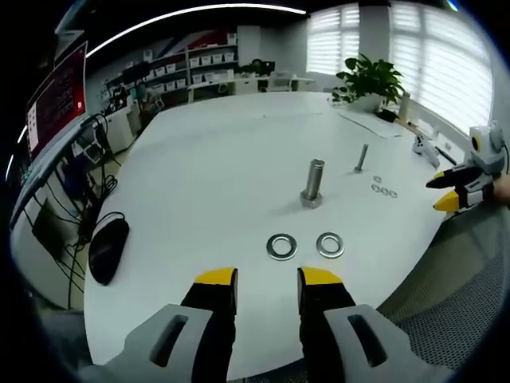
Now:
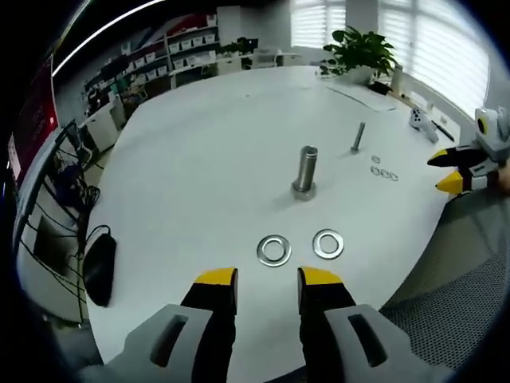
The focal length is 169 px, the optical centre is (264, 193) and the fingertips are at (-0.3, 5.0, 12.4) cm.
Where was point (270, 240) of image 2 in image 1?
[279, 237]
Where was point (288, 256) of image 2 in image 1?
[295, 252]
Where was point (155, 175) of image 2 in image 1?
[174, 176]
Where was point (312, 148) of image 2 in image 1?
[320, 160]
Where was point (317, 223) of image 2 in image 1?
[322, 227]
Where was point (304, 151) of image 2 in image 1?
[312, 163]
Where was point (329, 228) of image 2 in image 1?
[332, 232]
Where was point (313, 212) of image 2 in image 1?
[318, 218]
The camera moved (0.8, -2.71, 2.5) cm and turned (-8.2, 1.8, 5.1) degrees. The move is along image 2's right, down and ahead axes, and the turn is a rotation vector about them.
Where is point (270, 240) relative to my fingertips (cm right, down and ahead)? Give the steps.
Same point in image 1: (279, 237)
Lens distortion: small
Without the rotation = (279, 237) rotated by (8.2, -1.8, -5.1) degrees = (276, 211)
Shift in y = 211 - 240 = -29 px
Pixels from centre = 211 - 193 = 18 px
Depth = (focal length * move down - pixels from centre * move ahead) / shift = (169 * (-2.71) - 18 * 2.5) / (-29) = (-457.99 - 45) / (-29) = -502.99 / (-29) = 17.3 cm
Right of the camera = (x - centre x) * depth / focal length = (270 - 264) * 17.3 / 169 = 0.6 cm
Down from the camera = (y - centre y) * depth / focal length = (240 - 193) * 17.3 / 169 = 4.8 cm
From the fingertips = (right, down, depth) - fingertips = (0.6, 4.8, 17.3) - (-0.3, 5.0, 12.4) = (0.9, -0.2, 4.9) cm
Between the fingers? no
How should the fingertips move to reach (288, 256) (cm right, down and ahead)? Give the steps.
Same point in image 1: (295, 252)
Lens distortion: small
Without the rotation = (295, 252) rotated by (8.2, -1.8, -5.1) degrees = (292, 223)
Shift in y = 223 - 256 = -33 px
Pixels from centre = 223 - 193 = 30 px
Depth = (focal length * move down - pixels from centre * move ahead) / shift = (169 * (-2.71) - 30 * 2.5) / (-33) = (-457.99 - 75) / (-33) = -532.99 / (-33) = 16.2 cm
Right of the camera: about 2.4 cm
Down from the camera: about 6.4 cm
From the fingertips = (right, down, depth) - fingertips = (2.4, 6.4, 16.2) - (-0.3, 5.0, 12.4) = (2.7, 1.4, 3.8) cm
Between the fingers? no
